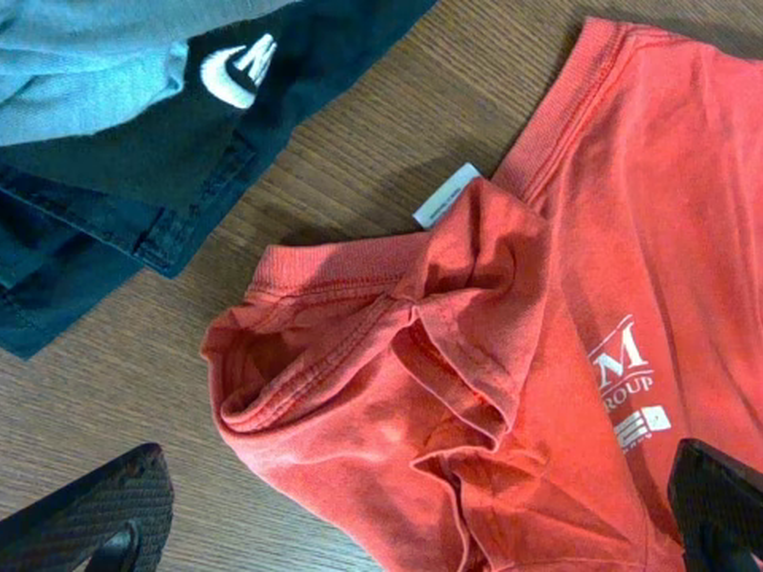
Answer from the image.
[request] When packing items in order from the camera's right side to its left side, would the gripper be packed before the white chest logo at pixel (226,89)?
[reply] Yes.
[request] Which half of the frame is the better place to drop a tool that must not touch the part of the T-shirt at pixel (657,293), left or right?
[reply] Left.
